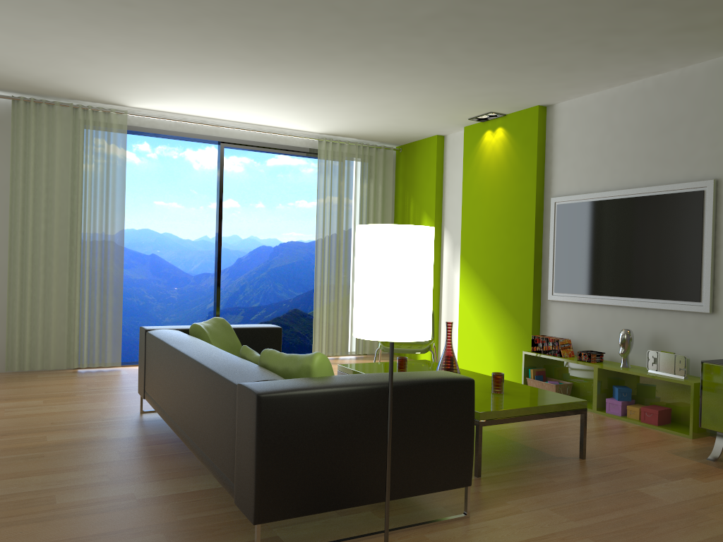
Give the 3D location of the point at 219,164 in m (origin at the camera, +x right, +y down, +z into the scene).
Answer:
(-1.58, -1.18, 6.95)

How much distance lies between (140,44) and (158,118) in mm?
2056

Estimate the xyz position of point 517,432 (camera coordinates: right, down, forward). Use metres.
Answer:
(1.06, 1.10, 4.24)

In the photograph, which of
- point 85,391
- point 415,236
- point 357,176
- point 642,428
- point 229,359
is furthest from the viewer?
point 357,176

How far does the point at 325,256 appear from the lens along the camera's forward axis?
7.40 meters

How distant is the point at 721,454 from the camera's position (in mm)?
3872

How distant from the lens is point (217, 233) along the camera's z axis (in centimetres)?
697

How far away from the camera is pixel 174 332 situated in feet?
13.6

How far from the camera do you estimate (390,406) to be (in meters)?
2.24

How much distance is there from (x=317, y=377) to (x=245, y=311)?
1085 centimetres

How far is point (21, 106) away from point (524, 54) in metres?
4.54

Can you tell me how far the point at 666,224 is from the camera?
4684mm

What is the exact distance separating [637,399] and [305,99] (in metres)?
3.83

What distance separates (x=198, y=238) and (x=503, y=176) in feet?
27.1

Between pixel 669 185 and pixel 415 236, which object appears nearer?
pixel 415 236

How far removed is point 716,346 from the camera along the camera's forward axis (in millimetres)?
4358

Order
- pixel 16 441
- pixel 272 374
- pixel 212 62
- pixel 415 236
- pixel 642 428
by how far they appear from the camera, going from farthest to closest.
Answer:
1. pixel 212 62
2. pixel 642 428
3. pixel 16 441
4. pixel 272 374
5. pixel 415 236

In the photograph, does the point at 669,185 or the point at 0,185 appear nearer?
the point at 669,185

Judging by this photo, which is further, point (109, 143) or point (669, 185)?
point (109, 143)

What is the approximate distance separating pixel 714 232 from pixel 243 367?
3457 millimetres

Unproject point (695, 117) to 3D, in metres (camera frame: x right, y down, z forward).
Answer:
(2.42, -1.11, 4.53)

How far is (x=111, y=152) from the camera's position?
20.4 ft

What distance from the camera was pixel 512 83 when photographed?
5.14m
